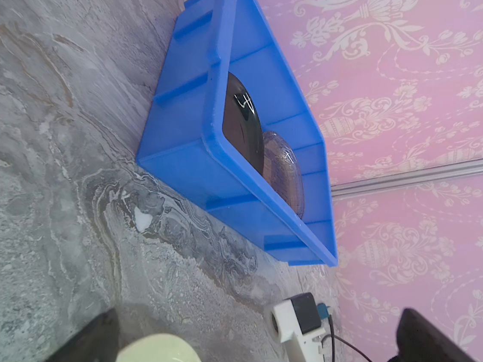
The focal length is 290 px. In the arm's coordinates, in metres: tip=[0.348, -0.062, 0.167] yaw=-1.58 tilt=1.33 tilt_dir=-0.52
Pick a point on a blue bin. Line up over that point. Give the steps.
Blue bin: at (222, 40)
Spot straight below the gripper: (3, 333)
Gap right in the picture ≈ 0.038 m
Gap up in the picture ≈ 0.211 m
Picture right, in the arm's axes = (cos(yaw), sin(yaw)) = (cos(-1.58), sin(-1.58)) = (-0.009, -1.000)
Picture up, in the arm's axes = (-sin(yaw), cos(yaw)) = (1.000, -0.009)
Move = gap right · picture right + gap up · picture up = 0.038 · (-0.009, -1.000) + 0.211 · (1.000, -0.009) = (0.211, -0.040) m
Target = tip + move = (0.348, -0.062) + (0.211, -0.040) = (0.559, -0.102) m
Distance to move = √(0.211² + (-0.040)²) = 0.215 m
Lined up before the move (within 0.02 m)? 0.215 ≥ 0.02, so no
